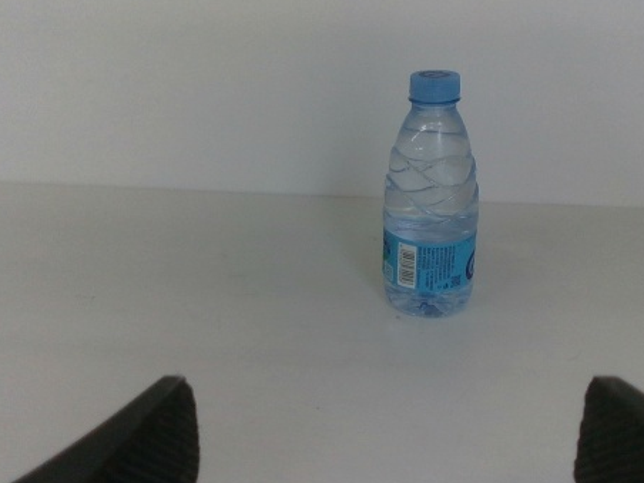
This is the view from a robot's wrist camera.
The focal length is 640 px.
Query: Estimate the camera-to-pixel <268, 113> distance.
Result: 63.3 cm
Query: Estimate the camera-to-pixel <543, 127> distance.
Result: 59.4 cm
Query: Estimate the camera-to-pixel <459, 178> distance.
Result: 40.9 cm
